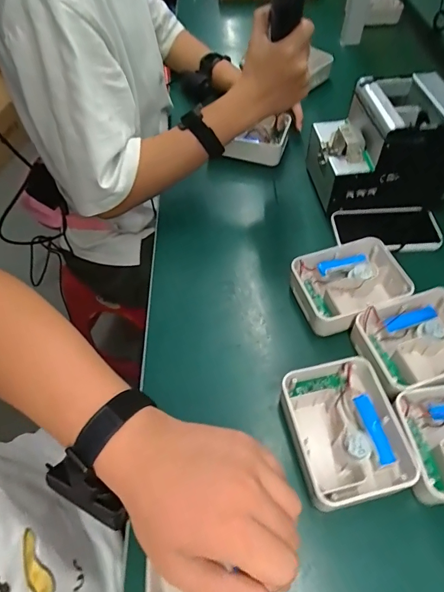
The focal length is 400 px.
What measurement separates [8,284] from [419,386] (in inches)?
16.07

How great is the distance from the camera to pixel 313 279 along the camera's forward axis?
502 mm

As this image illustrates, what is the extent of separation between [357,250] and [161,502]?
38.1cm

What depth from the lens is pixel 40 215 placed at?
0.771 meters

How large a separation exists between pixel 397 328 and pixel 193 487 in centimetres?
30.3

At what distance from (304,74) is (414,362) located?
0.380 meters

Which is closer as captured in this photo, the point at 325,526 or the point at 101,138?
the point at 325,526

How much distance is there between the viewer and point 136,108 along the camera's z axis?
1.755 ft

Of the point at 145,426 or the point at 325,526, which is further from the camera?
the point at 325,526

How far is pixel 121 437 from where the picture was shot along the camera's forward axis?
0.984ft

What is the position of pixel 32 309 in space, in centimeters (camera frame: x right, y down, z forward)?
(-16.5, 1.1, 35.7)

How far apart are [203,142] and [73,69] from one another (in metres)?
0.171

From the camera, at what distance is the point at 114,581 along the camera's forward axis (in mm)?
407

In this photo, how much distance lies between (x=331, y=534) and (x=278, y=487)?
0.124 meters

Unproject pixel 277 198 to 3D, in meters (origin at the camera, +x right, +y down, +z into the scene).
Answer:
(0.091, -0.161, 0.645)

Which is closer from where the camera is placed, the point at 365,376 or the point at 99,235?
the point at 365,376

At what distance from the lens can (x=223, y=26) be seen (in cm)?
113.0

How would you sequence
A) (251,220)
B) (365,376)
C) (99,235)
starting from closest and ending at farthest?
1. (365,376)
2. (251,220)
3. (99,235)

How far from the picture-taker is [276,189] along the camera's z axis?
0.650m

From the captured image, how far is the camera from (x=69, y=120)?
459 millimetres

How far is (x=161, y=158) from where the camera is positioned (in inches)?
20.39

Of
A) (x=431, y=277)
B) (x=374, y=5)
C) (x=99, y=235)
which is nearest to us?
(x=431, y=277)

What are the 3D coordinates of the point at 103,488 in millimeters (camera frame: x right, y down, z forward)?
(-89, 145, 312)
